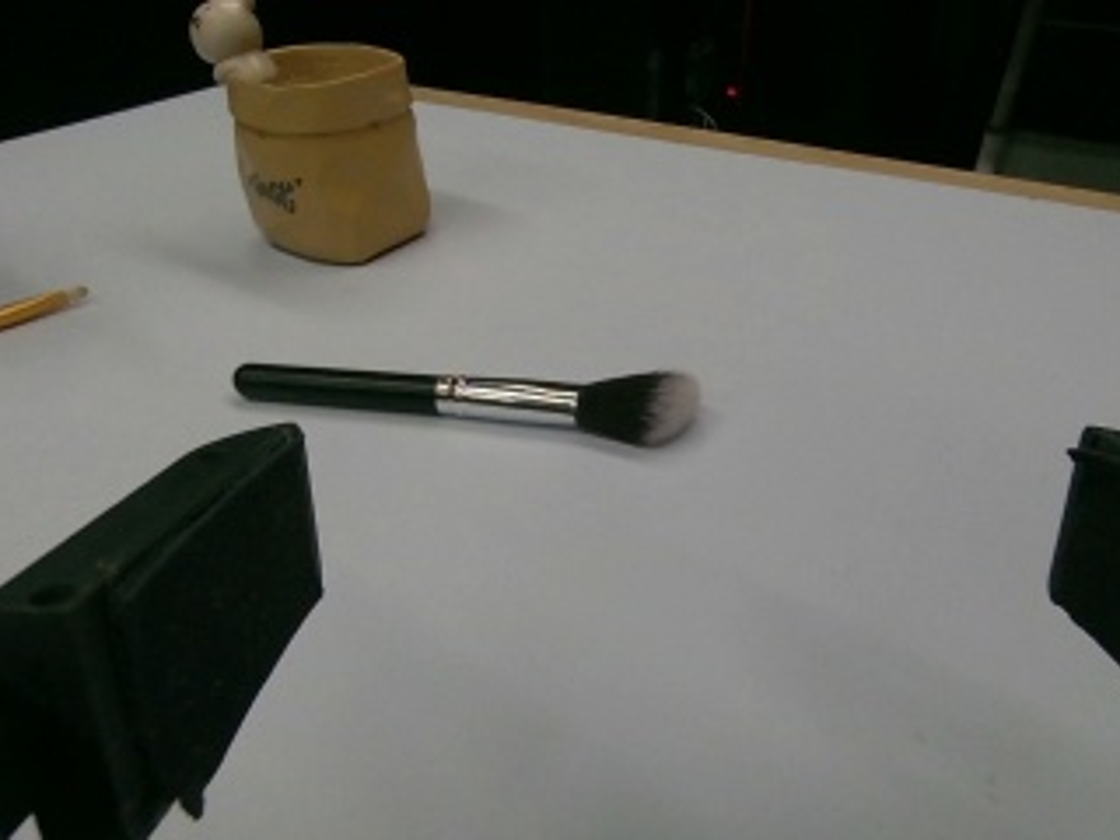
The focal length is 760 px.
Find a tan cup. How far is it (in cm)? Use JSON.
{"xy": [323, 120], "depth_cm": 30.0}
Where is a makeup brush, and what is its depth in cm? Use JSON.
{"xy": [635, 411], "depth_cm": 22.0}
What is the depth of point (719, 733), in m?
0.154
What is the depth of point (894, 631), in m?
0.173
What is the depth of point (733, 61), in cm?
188.0
